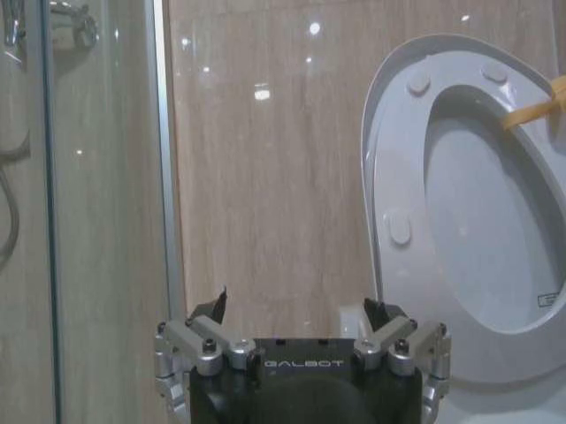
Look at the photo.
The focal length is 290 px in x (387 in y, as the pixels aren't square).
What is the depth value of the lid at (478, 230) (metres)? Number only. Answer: 0.497
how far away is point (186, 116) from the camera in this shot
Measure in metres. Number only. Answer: 0.739
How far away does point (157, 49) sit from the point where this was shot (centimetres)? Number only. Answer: 69.8
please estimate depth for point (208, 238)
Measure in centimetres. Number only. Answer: 71.4
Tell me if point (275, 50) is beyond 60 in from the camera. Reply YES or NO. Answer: NO
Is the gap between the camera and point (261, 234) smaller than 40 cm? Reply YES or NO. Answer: NO
